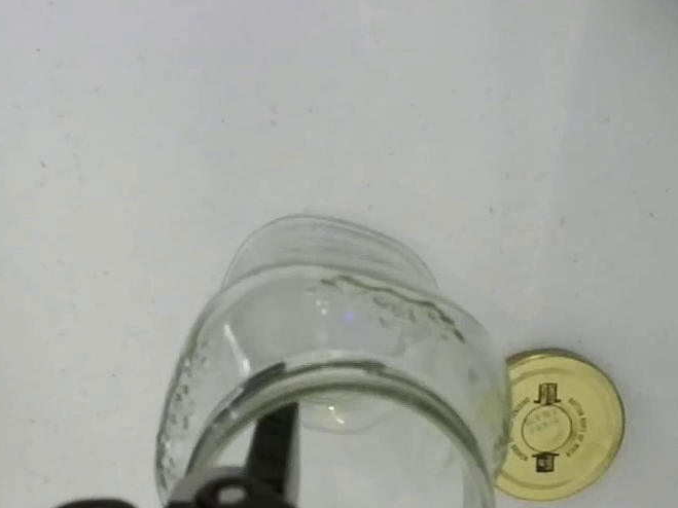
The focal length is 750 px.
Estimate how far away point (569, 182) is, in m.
0.30
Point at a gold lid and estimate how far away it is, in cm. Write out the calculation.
Position in the image: (568, 411)
Opposite edges: (555, 499), (570, 353)
Apparent size = sqrt((570 - 555)^2 + (499 - 353)^2) = 147 px
True size: about 6.4 cm
Depth = focal length * true size / apparent size = 750 * 6.4 / 147 = 32.7 cm
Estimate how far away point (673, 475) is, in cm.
33.2
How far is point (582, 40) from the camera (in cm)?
28.4
